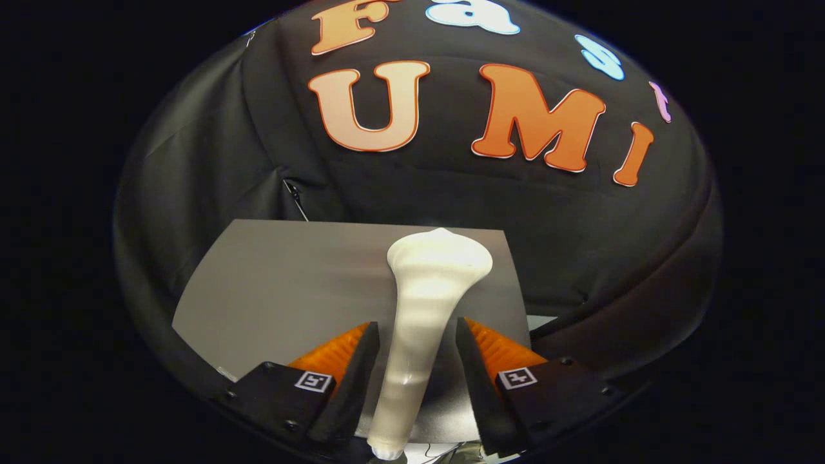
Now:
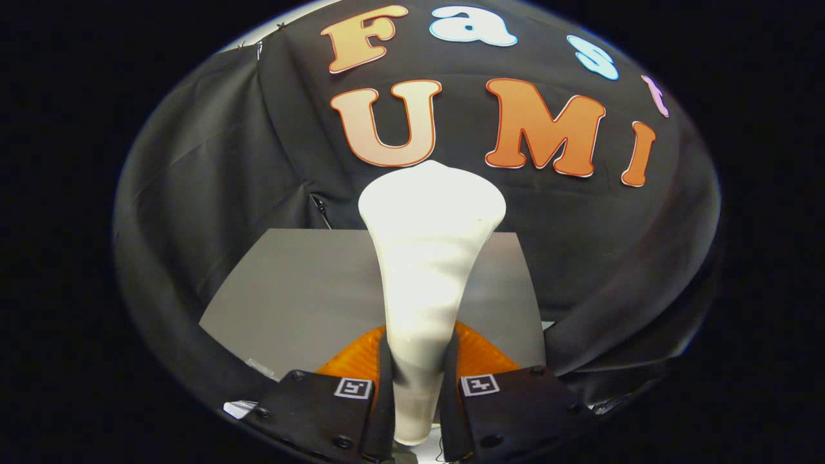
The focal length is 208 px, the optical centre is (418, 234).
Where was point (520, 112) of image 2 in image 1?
[514, 100]
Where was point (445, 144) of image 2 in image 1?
[428, 129]
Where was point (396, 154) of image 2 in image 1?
[375, 138]
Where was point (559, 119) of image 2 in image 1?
[556, 111]
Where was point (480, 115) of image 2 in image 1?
[470, 100]
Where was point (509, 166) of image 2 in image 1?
[497, 156]
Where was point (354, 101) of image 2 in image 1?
[334, 82]
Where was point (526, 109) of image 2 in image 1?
[521, 98]
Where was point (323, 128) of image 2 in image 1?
[300, 113]
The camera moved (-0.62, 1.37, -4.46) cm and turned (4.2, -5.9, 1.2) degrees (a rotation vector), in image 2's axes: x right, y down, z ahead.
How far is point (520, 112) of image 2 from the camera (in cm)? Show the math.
Match in image 1: (514, 100)
Lens distortion: too large to triangulate
Estimated depth: about 41.4 cm
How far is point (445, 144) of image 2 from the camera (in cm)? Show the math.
Match in image 1: (428, 129)
Lens distortion: too large to triangulate
Estimated depth: about 56.2 cm
